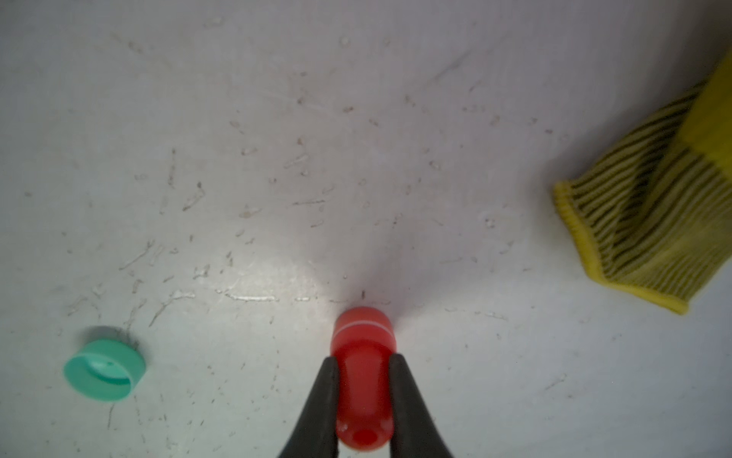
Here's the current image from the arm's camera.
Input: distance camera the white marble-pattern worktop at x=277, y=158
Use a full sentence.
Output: The z-distance from the camera to the white marble-pattern worktop at x=277, y=158 is 8.4 cm.
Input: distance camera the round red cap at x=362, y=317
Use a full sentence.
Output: The z-distance from the camera to the round red cap at x=362, y=317 is 10.1 cm.
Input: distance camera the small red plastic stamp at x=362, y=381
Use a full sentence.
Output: The z-distance from the camera to the small red plastic stamp at x=362, y=381 is 8.3 cm.
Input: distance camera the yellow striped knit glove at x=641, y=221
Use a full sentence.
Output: The z-distance from the camera to the yellow striped knit glove at x=641, y=221 is 8.1 cm.
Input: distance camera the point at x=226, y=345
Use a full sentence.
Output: The z-distance from the camera to the point at x=226, y=345 is 11.2 cm.
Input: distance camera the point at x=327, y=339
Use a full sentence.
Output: The z-distance from the camera to the point at x=327, y=339 is 11.2 cm.
